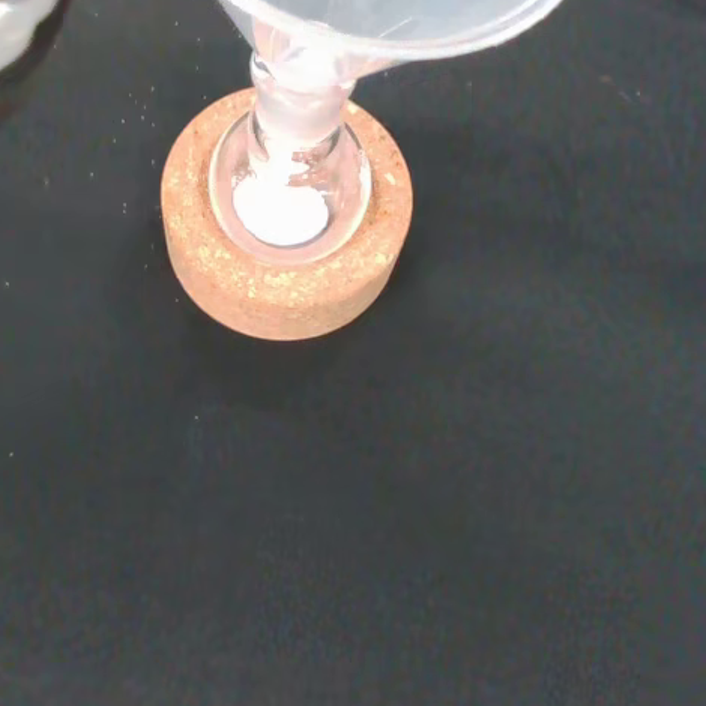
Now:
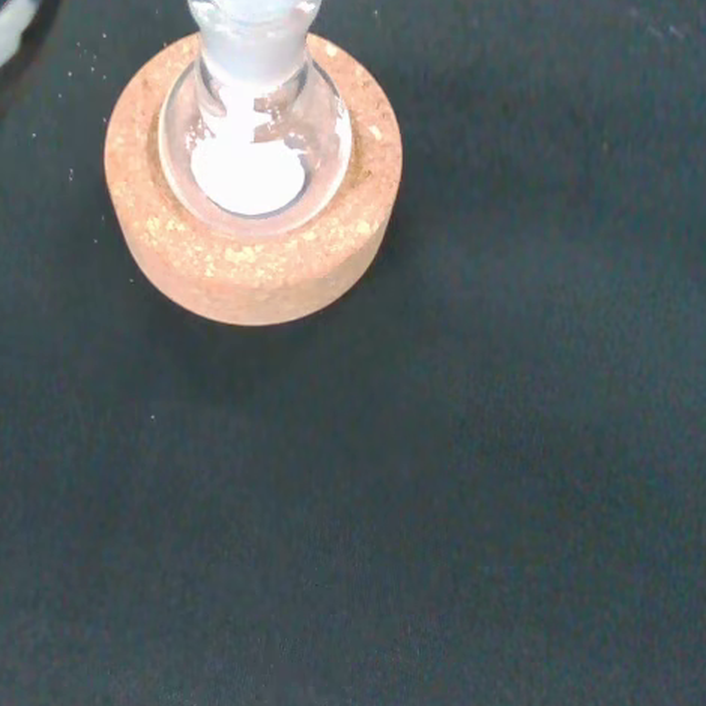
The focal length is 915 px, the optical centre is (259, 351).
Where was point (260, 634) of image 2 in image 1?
[291, 603]
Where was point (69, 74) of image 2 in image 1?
[122, 122]
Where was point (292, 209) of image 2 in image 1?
[319, 242]
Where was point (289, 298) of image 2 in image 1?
[316, 317]
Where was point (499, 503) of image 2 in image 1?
[493, 495]
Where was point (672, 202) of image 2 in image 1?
[637, 241]
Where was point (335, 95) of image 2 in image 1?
[359, 148]
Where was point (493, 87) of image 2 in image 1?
[486, 141]
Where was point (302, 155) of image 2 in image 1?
[326, 196]
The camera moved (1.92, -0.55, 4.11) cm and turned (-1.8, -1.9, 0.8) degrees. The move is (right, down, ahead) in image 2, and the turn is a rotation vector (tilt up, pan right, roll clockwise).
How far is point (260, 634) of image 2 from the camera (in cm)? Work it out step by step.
Same point in image 1: (291, 603)
Lens distortion: small
Without the rotation = (291, 603) rotated by (1.8, 1.9, -0.8) degrees = (324, 572)
Parallax in x = 324 − 260 = 64 px
Pixels from centre = 324 − 259 = 65 px
Depth = (focal length × move right − pixels from centre × move ahead) ÷ parallax = (915 × 1.92 − 65 × 4.11) ÷ 64 = (1756.8 − 267.15) ÷ 64 = 1489.65 ÷ 64 = 23.3 cm
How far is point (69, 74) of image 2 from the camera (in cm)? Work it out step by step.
Same point in image 1: (122, 122)
Lens distortion: small
Without the rotation = (122, 122) rotated by (1.8, 1.9, -0.8) degrees = (148, 94)
Parallax in x = 148 − 69 = 79 px
Pixels from centre = 148 − 259 = -111 px
Depth = (focal length × move right − pixels from centre × move ahead) ÷ parallax = (915 × 1.92 − (-111) × 4.11) ÷ 79 = (1756.8 − (-456.21)) ÷ 79 = 2213.01 ÷ 79 = 28.0 cm
